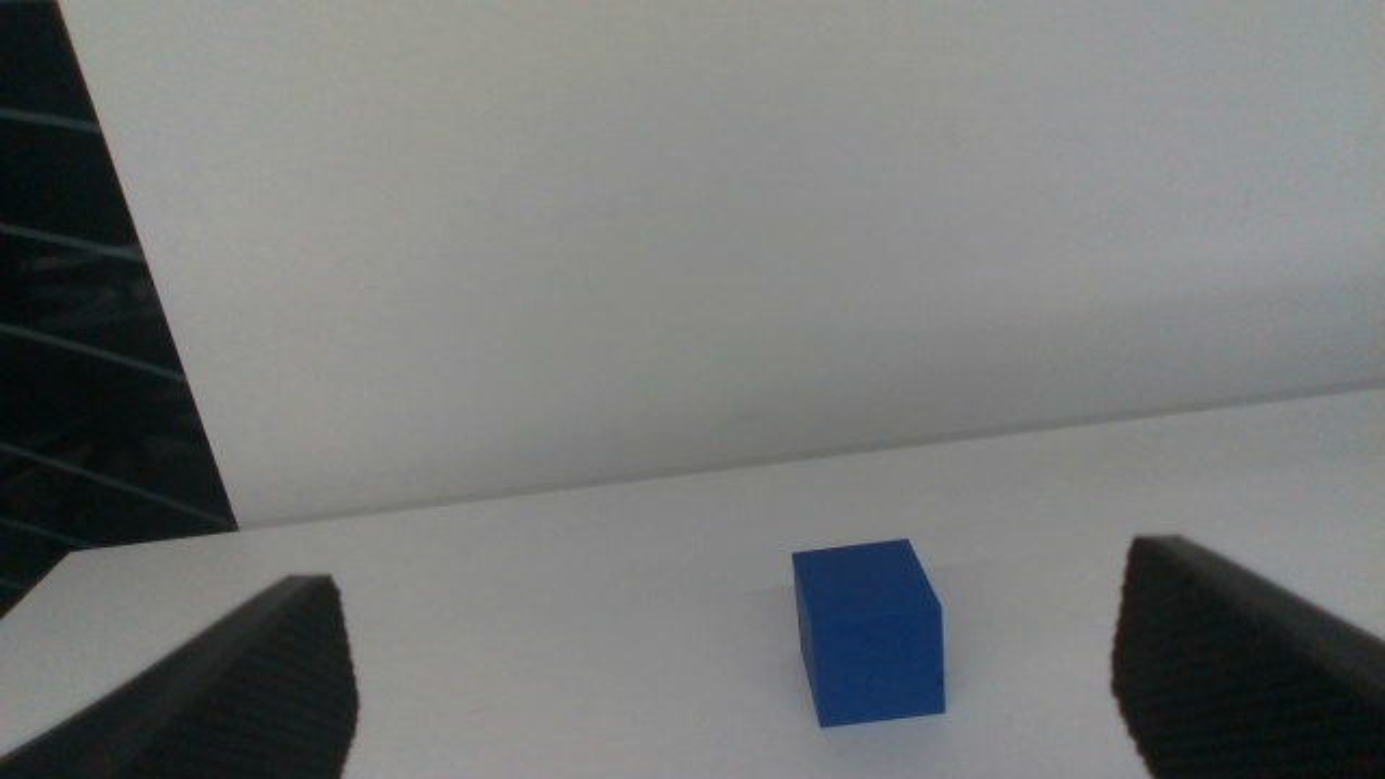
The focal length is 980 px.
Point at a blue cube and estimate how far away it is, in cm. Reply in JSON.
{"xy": [868, 602], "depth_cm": 37.5}
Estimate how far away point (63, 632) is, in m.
0.52
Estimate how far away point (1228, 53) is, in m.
0.57
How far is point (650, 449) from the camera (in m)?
0.64
